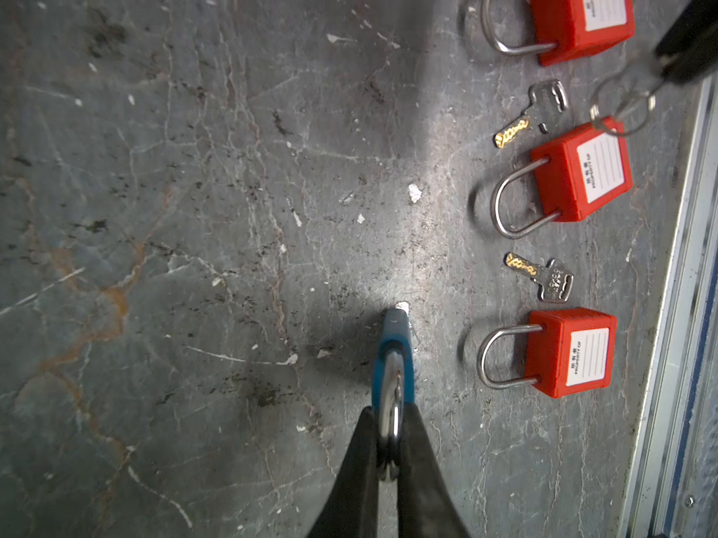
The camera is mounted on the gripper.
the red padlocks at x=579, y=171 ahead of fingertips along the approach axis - 0.084 m.
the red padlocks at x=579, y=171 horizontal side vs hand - Right.
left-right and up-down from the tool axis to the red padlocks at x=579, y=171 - Right: 0.094 m, then up: 0.056 m.
